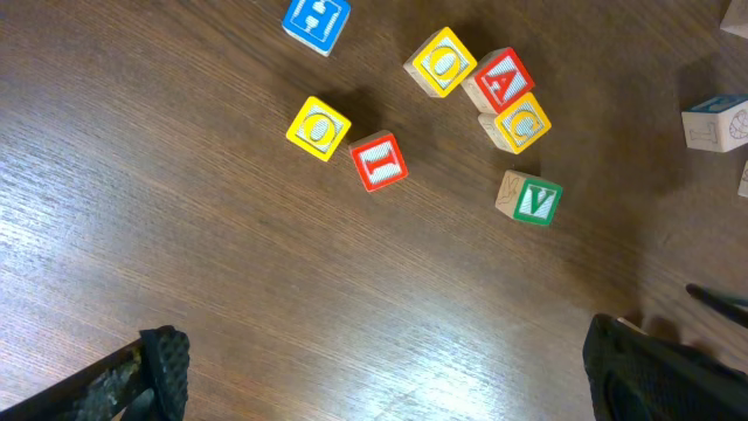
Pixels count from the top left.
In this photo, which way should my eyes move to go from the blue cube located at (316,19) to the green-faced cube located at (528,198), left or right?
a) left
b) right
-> b
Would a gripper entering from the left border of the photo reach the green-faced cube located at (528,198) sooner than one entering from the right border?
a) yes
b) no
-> b
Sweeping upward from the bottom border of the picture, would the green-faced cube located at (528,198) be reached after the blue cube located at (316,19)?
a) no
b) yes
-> a
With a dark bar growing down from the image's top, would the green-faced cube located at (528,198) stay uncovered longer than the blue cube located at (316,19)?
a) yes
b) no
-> a
